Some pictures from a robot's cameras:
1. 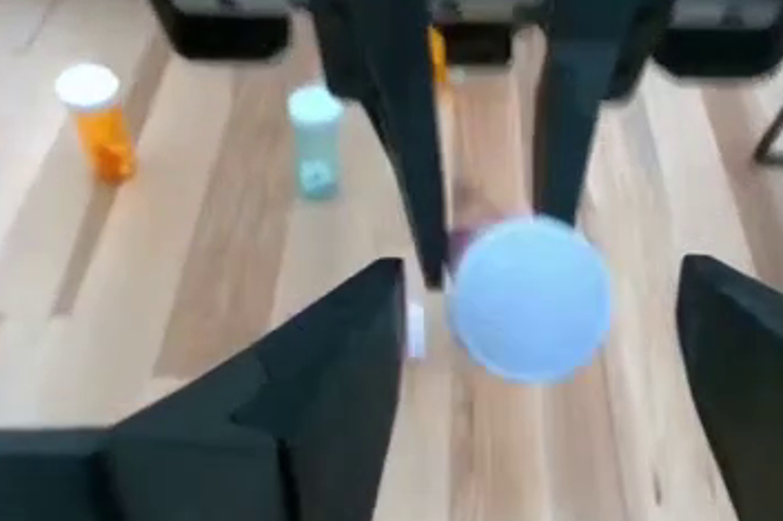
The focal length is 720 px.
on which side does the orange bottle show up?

left

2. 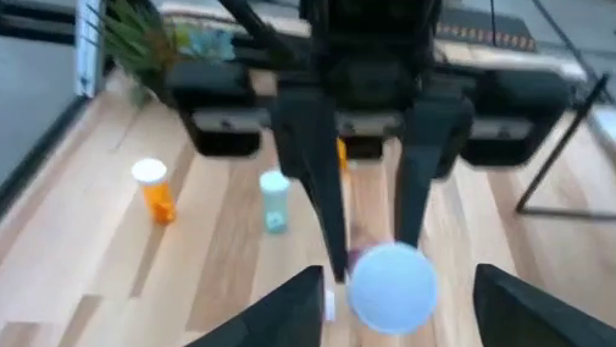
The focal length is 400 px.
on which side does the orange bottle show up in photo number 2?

left

